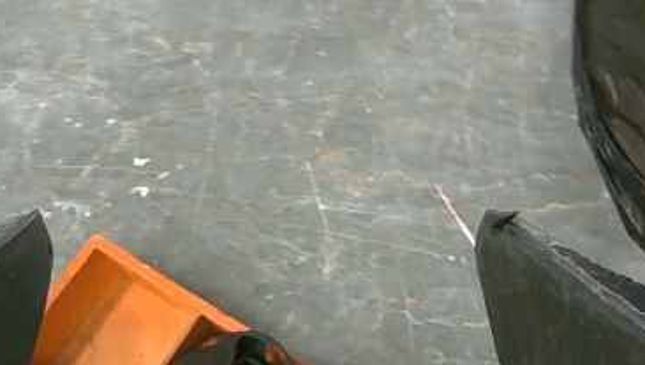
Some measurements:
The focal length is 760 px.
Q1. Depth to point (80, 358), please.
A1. It's about 47.4 centimeters away.

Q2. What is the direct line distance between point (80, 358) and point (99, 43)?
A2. Close to 25.9 centimeters.

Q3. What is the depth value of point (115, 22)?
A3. Its depth is about 61.1 centimeters.

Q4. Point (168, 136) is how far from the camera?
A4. Maybe 54.9 centimeters.

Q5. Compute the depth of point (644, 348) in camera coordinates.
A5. Estimated at 8.9 centimeters.

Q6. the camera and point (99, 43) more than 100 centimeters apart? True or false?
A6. false

